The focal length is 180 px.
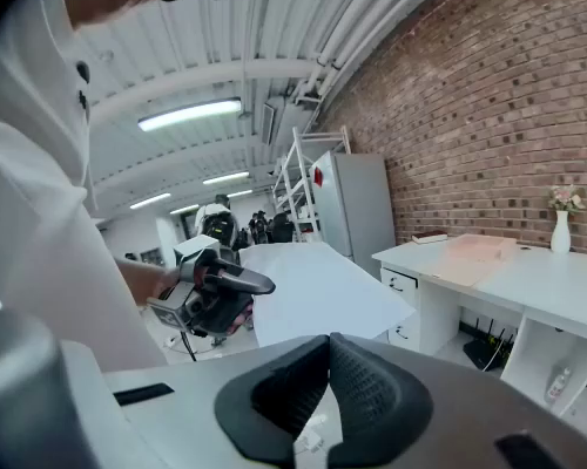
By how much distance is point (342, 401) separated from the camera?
0.077m

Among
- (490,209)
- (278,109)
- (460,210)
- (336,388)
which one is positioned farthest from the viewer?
(278,109)

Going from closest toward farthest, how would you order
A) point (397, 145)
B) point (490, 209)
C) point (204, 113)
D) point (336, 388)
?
point (336, 388) < point (490, 209) < point (397, 145) < point (204, 113)

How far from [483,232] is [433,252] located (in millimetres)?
457

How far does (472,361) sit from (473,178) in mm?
1318

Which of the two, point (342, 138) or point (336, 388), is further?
point (342, 138)

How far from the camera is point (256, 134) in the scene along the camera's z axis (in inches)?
165.71

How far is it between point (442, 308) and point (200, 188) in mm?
6786

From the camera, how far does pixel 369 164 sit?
1.613m

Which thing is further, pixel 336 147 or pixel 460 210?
pixel 336 147

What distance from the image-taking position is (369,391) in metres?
0.057

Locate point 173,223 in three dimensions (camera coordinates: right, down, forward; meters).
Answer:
(-4.284, -0.434, 5.914)

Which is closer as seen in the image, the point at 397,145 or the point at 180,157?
the point at 397,145

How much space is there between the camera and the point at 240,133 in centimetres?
399.4

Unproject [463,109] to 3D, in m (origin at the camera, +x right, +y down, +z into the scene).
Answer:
(1.127, -0.923, 0.759)

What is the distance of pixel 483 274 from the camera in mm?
488

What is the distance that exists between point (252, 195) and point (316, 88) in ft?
13.381

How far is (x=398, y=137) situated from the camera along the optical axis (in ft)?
4.727

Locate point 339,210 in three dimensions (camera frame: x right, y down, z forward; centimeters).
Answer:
(41.6, -22.3, 156.8)

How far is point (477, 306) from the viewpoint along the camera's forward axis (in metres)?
0.782

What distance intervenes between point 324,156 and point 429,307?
1.510 meters

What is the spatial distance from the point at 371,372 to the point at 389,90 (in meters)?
2.214

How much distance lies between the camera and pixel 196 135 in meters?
3.653
